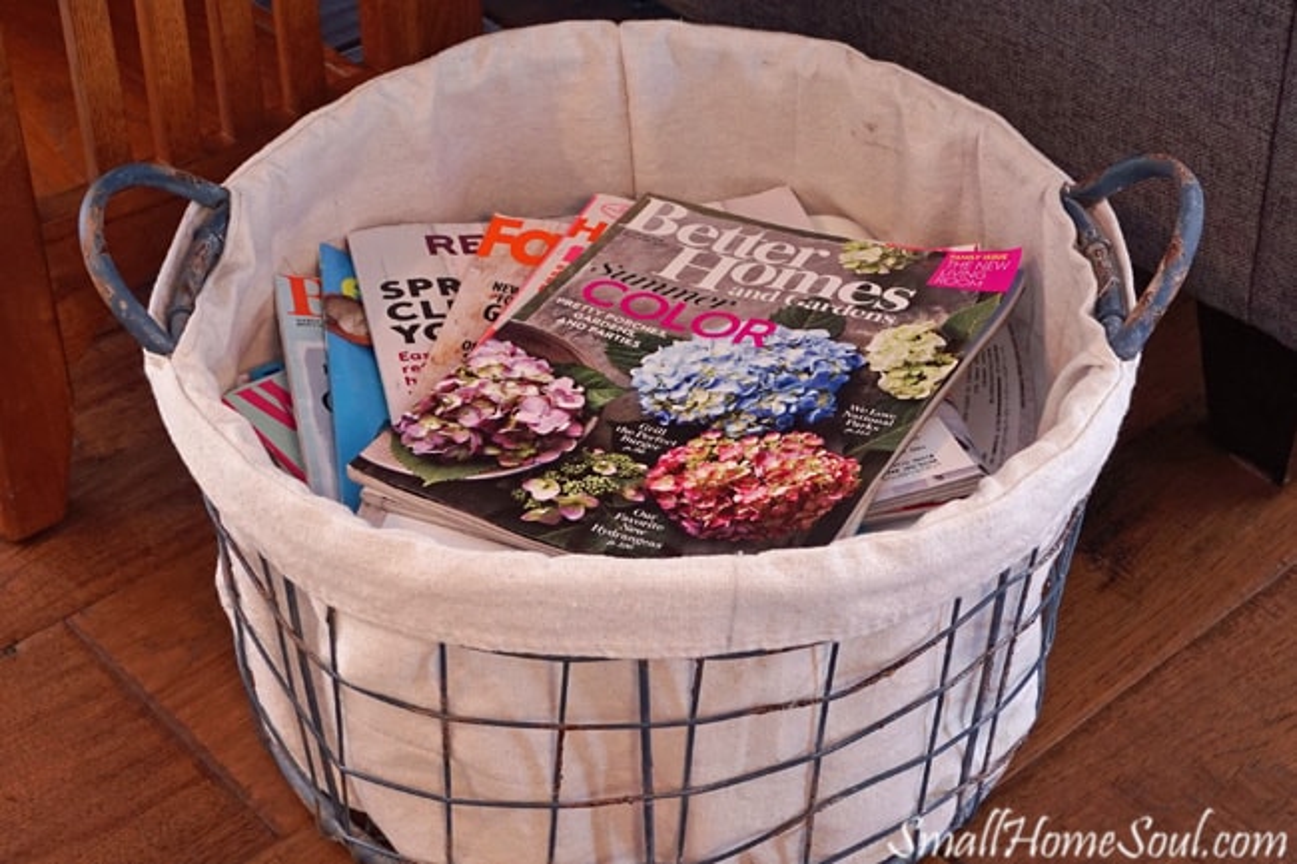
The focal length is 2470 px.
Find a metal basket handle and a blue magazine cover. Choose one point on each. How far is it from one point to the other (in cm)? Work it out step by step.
Metal basket handle: pixel (1106, 260), depth ≈ 113.5 cm
Blue magazine cover: pixel (350, 366), depth ≈ 120.7 cm
Offset in the image plane ≈ 36.0 cm
Depth offset = 120.7 - 113.5 = 7.2 cm
Straight-line distance = √(offset in the image plane² + depth offset²) = √(36.0² + 7.2²) = 36.7 cm
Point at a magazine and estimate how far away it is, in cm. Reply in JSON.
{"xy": [697, 388], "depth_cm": 116.1}
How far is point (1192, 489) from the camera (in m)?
1.34
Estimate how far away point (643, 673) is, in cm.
99.7
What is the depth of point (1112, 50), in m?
1.22
